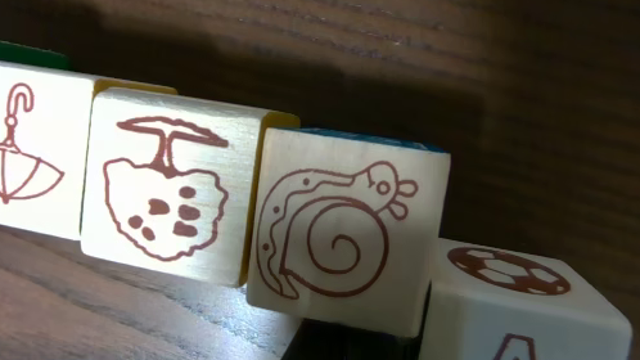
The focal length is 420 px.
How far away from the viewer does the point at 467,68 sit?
0.087 meters

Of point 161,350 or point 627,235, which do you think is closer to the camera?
point 627,235

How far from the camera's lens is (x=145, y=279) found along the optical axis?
0.108 meters

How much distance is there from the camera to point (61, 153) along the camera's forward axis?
0.243 feet

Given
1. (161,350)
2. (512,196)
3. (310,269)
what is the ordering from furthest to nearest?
(161,350), (512,196), (310,269)

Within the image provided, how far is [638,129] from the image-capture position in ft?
0.272

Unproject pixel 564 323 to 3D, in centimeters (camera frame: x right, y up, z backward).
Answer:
(3.7, -2.2, -6.2)

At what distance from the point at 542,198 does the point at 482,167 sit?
1.4 cm

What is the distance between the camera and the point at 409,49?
89mm

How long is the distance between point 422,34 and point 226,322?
0.271 ft

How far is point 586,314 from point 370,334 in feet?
0.109

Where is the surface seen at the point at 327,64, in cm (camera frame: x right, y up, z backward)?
(0.2, 2.6, -9.3)

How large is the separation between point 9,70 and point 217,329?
7.1cm

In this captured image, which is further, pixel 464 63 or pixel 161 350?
pixel 161 350

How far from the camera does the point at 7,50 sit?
3.42 inches

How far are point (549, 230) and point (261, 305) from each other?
6.3cm

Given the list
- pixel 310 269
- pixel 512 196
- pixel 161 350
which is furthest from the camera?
pixel 161 350

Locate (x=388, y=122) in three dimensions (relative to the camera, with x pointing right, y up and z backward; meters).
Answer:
(0.015, 0.013, -0.092)

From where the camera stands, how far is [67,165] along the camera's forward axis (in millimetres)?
74

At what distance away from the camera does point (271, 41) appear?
9.4 cm

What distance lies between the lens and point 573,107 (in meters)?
0.085

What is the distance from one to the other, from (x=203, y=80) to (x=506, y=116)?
6.9 centimetres
